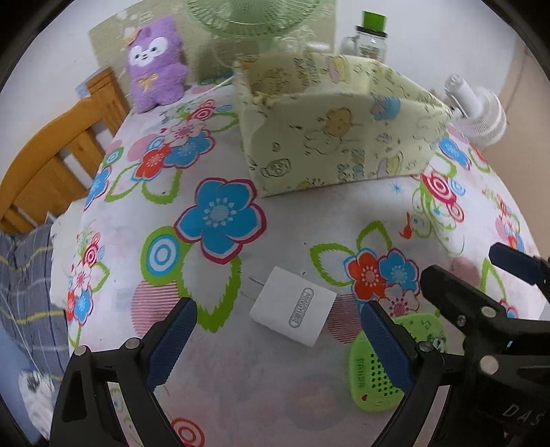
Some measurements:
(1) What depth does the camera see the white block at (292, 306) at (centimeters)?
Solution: 12.7 cm.
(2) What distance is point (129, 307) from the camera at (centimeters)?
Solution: 15.1 cm.
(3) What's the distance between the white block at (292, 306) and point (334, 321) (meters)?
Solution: 0.041 m.
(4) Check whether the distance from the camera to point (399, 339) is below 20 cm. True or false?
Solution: True.
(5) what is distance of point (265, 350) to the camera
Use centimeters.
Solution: 13.7 cm.
